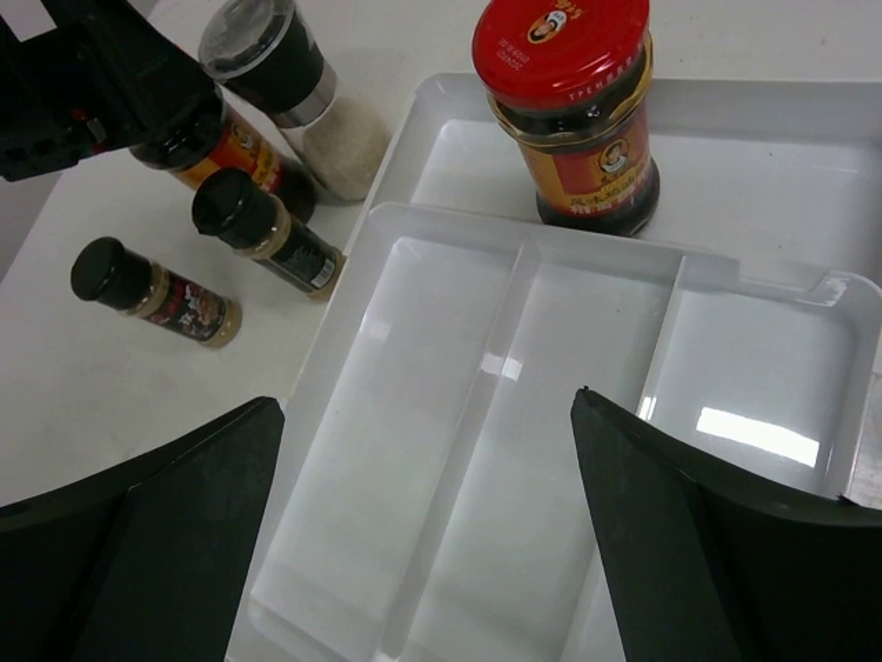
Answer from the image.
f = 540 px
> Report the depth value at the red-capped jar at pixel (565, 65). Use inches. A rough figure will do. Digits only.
8
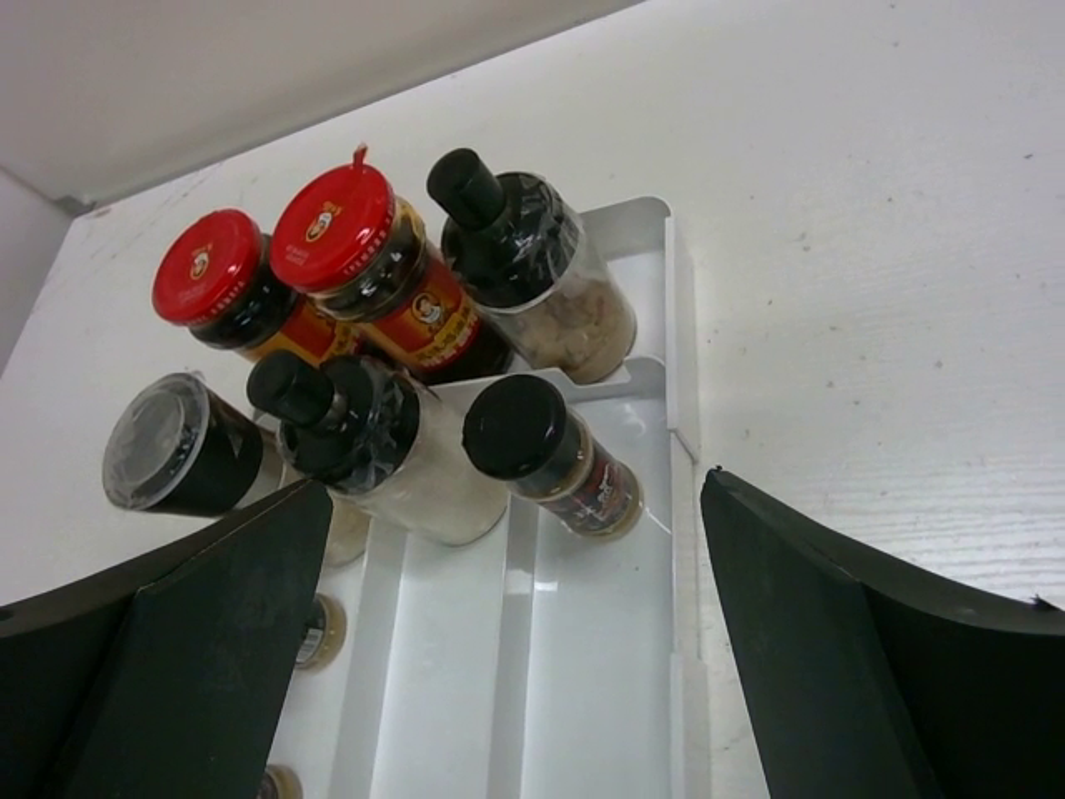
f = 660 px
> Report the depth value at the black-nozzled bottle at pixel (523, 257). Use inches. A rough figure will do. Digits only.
11
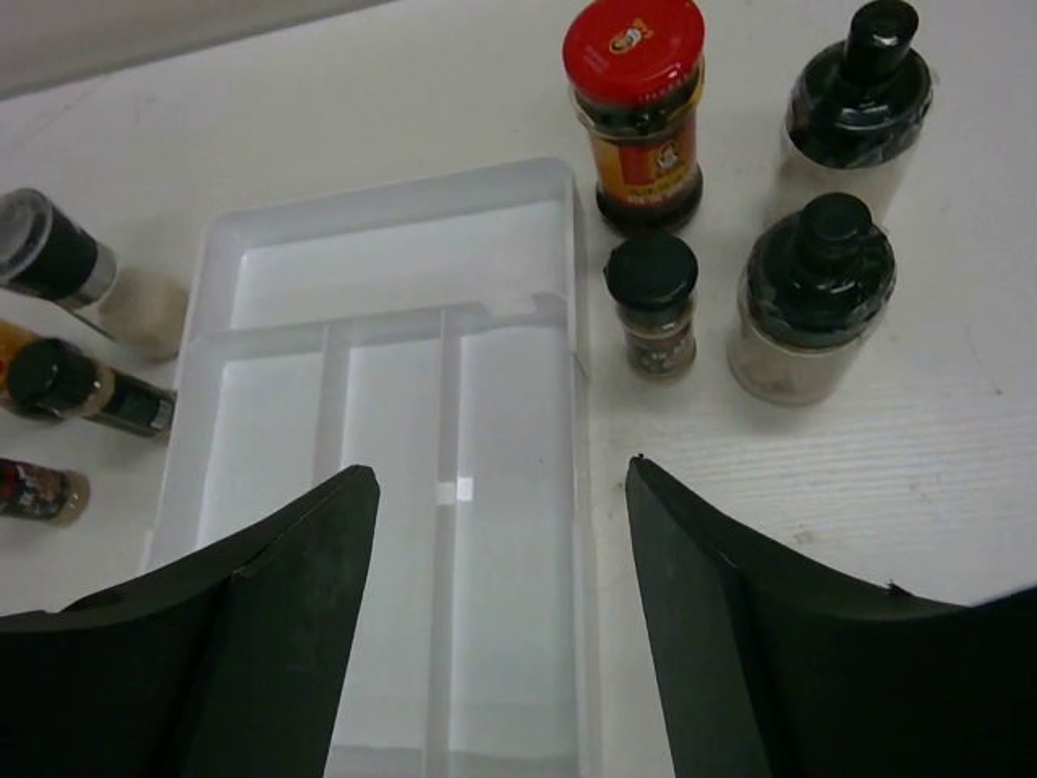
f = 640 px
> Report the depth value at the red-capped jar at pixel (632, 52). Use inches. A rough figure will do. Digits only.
11
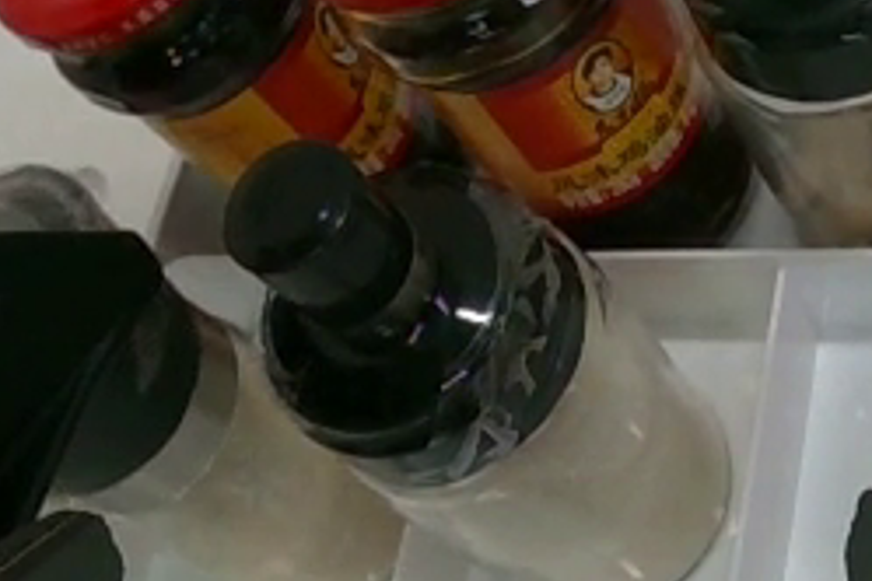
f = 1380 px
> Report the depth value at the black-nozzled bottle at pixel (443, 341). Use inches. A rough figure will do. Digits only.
9
